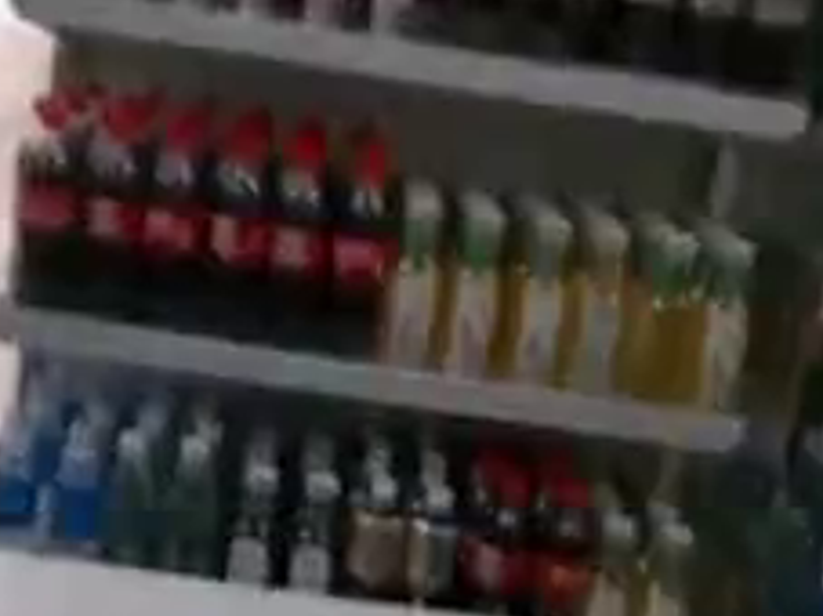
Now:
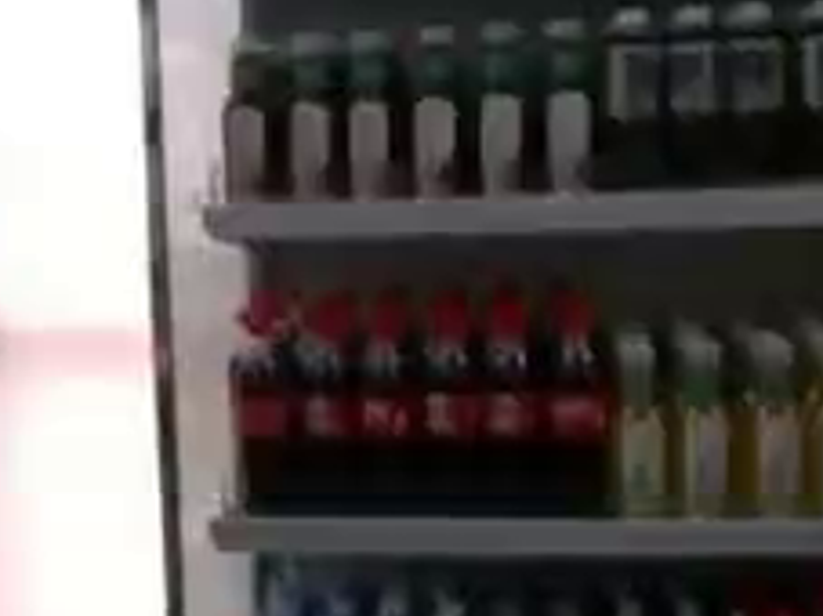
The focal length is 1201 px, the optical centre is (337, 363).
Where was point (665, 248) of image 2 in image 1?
[473, 112]
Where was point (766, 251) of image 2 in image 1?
[567, 134]
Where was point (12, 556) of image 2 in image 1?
out of view
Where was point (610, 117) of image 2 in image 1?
out of view
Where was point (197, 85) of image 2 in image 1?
out of view
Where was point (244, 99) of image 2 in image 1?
out of view
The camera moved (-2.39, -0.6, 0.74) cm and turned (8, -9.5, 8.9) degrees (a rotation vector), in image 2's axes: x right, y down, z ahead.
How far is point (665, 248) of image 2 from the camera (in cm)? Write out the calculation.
In image 1: (473, 112)
Lens distortion: small
Corrected for the turn = (473, 112) rotated by (-8, 9.5, -8.9) degrees = (646, 244)
Shift in x = 646 - 665 = -19 px
Pixels from centre = 646 - 337 = 309 px
Depth = (focal length * move right - pixels from centre * move ahead) / shift = (1201 * (-2.39) - 309 * 0.74) / (-19) = (-2870.39 - 228.66) / (-19) = -3099.05 / (-19) = 163.1 cm
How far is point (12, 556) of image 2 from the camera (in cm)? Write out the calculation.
In image 1: out of view, so can't triangulate
Estimated depth ≈ 212.4 cm
